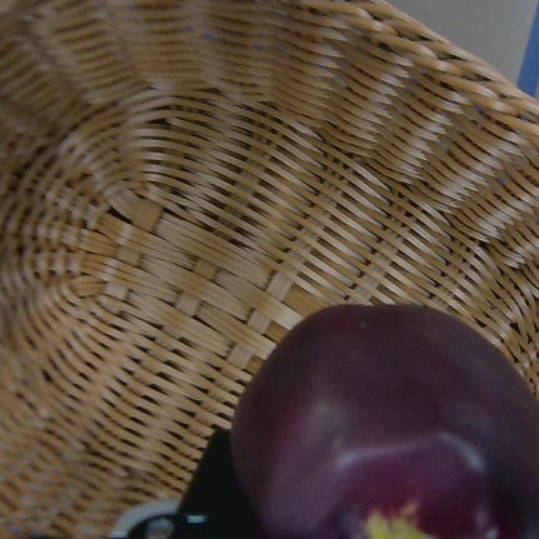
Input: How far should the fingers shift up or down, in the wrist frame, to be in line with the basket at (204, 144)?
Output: Around 3.5 in up, I think.
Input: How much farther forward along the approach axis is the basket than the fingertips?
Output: Around 3.6 in to go.
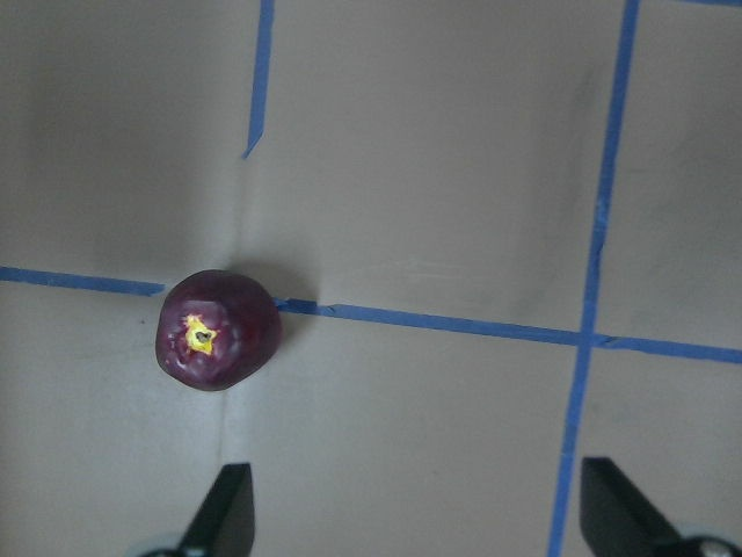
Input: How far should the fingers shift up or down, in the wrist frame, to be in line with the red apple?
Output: Around 0.6 in up, I think.
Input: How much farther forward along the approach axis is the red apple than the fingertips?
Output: Around 6.3 in to go.
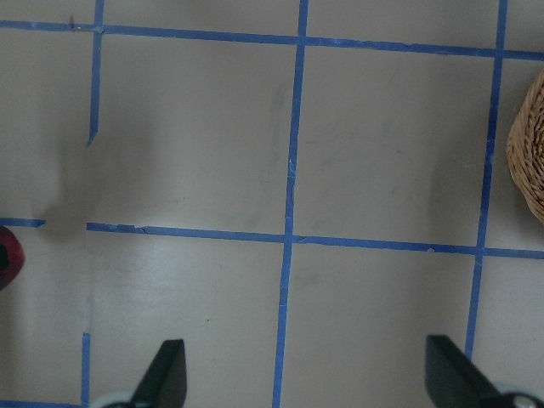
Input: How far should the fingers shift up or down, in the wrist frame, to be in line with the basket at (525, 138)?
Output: Around 3.8 in up, I think.
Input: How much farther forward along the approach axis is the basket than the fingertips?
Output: Around 10.1 in to go.
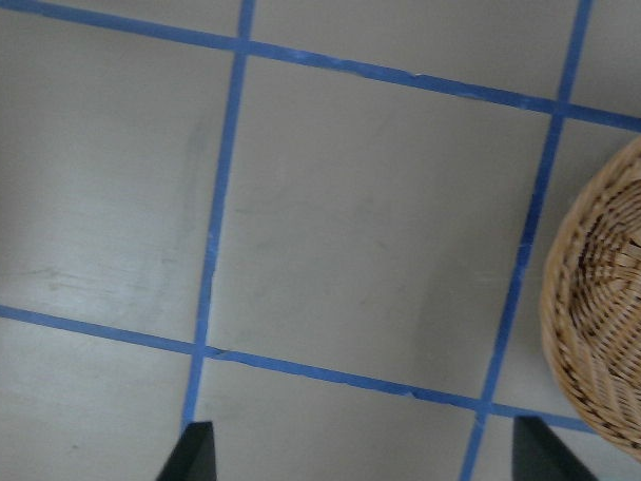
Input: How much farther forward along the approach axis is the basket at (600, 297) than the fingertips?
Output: Around 8.2 in to go.
